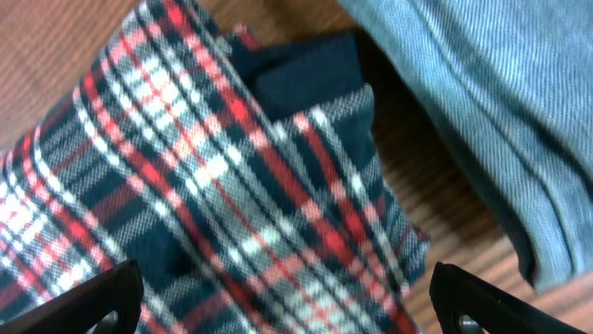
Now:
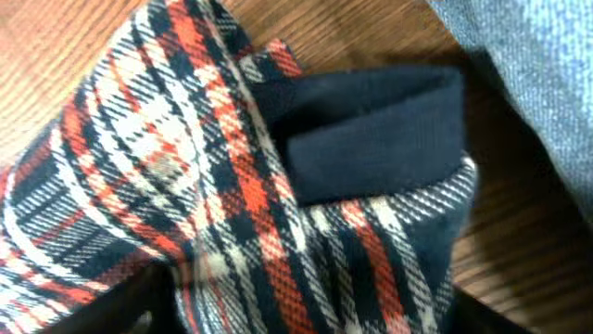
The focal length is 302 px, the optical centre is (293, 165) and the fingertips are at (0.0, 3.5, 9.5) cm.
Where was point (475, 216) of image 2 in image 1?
[374, 129]
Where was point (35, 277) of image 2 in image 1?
[53, 203]
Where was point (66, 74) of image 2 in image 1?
[56, 63]
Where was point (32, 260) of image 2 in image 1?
[52, 186]
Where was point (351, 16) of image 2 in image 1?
[287, 14]
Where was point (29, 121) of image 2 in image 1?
[23, 107]
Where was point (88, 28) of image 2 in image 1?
[72, 24]
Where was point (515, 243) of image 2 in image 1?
[398, 149]
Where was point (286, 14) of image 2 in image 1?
[241, 12]
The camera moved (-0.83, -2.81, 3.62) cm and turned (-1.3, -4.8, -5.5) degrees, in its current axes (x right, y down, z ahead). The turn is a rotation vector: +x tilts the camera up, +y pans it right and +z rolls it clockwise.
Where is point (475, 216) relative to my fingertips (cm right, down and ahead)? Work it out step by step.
In image 1: (374, 129)
Lens distortion: small
Corrected for the turn = (374, 129) rotated by (1.3, 4.8, 5.5) degrees = (406, 130)
Shift in y = 130 - 216 = -86 px
Pixels from centre = 130 - 165 = -35 px
Depth = (focal length * move down - pixels from centre * move ahead) / shift = (302 * (-2.81) - (-35) * 3.62) / (-86) = (-848.62 - (-126.7)) / (-86) = -721.92 / (-86) = 8.4 cm
Right of the camera = (x - centre x) * depth / focal length = (475 - 293) * 8.4 / 302 = 5.1 cm
Down from the camera = (y - centre y) * depth / focal length = (216 - 165) * 8.4 / 302 = 1.4 cm
Offset = (right, down, depth) - fingertips = (5.1, 1.4, 8.4) - (0.0, 3.5, 9.5) = (5.1, -2.1, -1.1) cm
Between the fingers? no
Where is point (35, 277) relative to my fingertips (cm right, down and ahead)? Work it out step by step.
In image 1: (53, 203)
Lens distortion: small
Corrected for the turn = (53, 203) rotated by (1.3, 4.8, 5.5) degrees = (90, 173)
Shift in y = 173 - 277 = -104 px
Pixels from centre = 173 - 165 = 8 px
Depth = (focal length * move down - pixels from centre * move ahead) / shift = (302 * (-2.81) - 8 * 3.62) / (-104) = (-848.62 - 28.96) / (-104) = -877.58 / (-104) = 8.4 cm
Right of the camera = (x - centre x) * depth / focal length = (35 - 293) * 8.4 / 302 = -7.2 cm
Down from the camera = (y - centre y) * depth / focal length = (277 - 165) * 8.4 / 302 = 3.1 cm
Offset = (right, down, depth) - fingertips = (-7.2, 3.1, 8.4) - (0.0, 3.5, 9.5) = (-7.2, -0.4, -1.1) cm
Between the fingers? no
